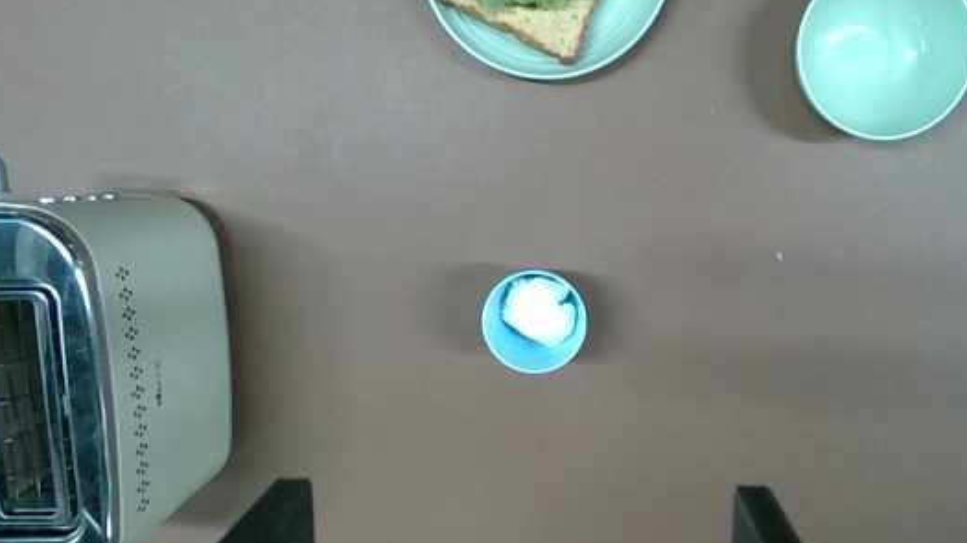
If a tracker's offset is estimated x minus true x (rightward positive), and it put the estimate on the paler blue cup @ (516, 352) when the truth was the toaster, is the offset positive or negative?
positive

If the photo were cut vertically halfway between the toaster and the paler blue cup, would the paler blue cup be on the left or right piece?
right

